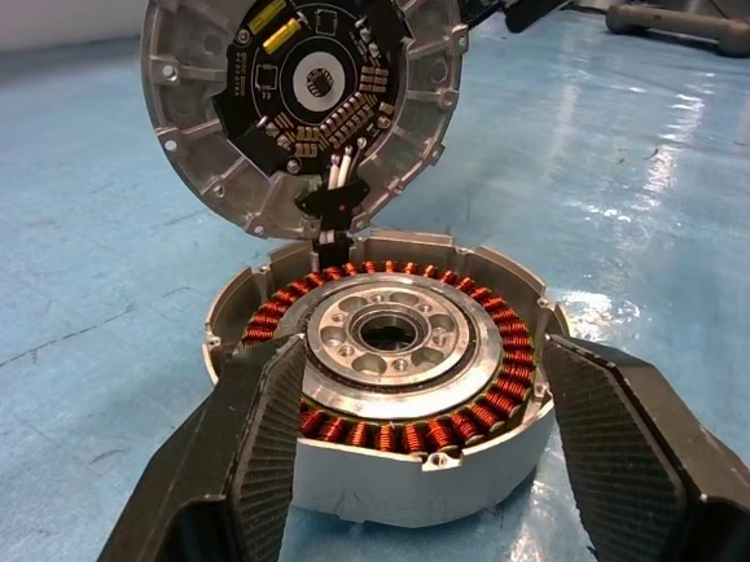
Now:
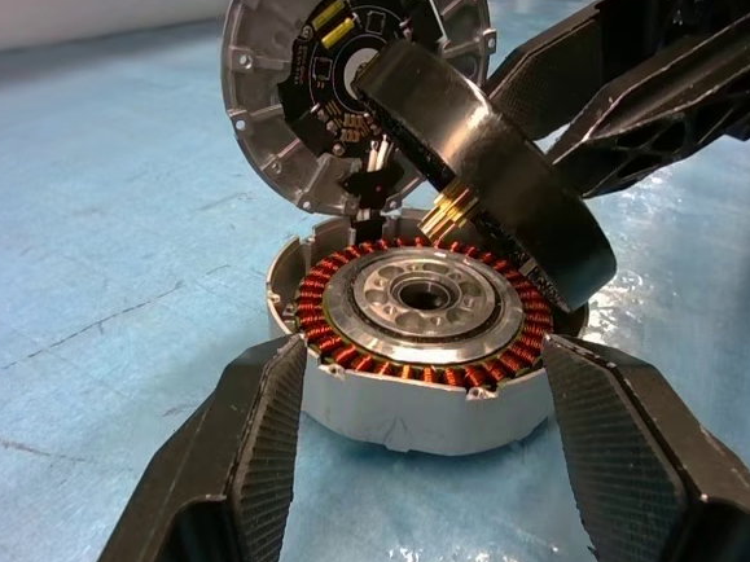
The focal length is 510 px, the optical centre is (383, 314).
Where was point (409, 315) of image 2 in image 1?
[368, 358]
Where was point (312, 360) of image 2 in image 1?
hidden
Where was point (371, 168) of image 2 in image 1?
[332, 186]
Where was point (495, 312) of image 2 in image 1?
[469, 351]
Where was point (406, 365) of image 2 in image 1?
[360, 422]
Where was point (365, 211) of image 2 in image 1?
[329, 233]
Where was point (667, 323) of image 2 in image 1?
[666, 360]
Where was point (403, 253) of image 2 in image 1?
[369, 280]
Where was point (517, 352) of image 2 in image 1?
[492, 400]
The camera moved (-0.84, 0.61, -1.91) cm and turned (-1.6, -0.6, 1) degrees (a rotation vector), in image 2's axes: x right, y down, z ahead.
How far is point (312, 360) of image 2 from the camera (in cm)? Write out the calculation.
In image 1: hidden, so can't triangulate
Depth ≈ 13.1 cm
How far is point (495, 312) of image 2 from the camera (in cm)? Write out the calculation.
In image 1: (469, 351)
Lens distortion: small
Corrected for the turn = (469, 351) rotated by (1.6, 0.6, -1) degrees = (475, 335)
Disparity in y = 335 - 312 = 23 px
Pixels from centre = 335 - 314 = 21 px
Depth = (focal length · move down - pixels from centre · move ahead) / disparity = (510 · 0.61 - 21 · (-1.91)) / 23 = (311.1 - (-40.11)) / 23 = 351.21 / 23 = 15.3 cm
